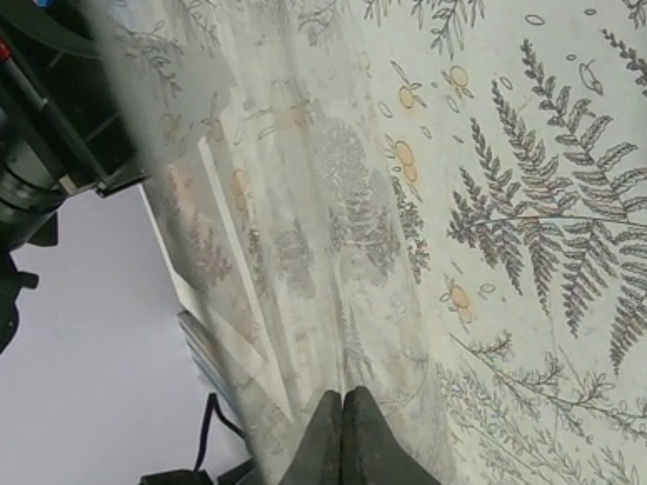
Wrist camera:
what is distance of the spot at pixel x=622, y=182 to the camera
a) 187 mm
b) 275 mm
-> a) 187 mm
Is the spot at pixel x=336, y=449 nearer to the camera than the spot at pixel x=384, y=129, or the other way round?
a) the spot at pixel x=384, y=129
b) the spot at pixel x=336, y=449
-> b) the spot at pixel x=336, y=449
depth of the spot at pixel x=636, y=450
a) 127 mm
b) 222 mm
c) 72 mm
d) 389 mm
-> b) 222 mm
Is the spot at pixel x=132, y=249 nearer to the point the photo was taken from than the spot at pixel x=537, y=359?
a) Yes
b) No
-> b) No
distance from camera to the spot at pixel x=482, y=74?
a) 221 mm
b) 102 mm
-> a) 221 mm
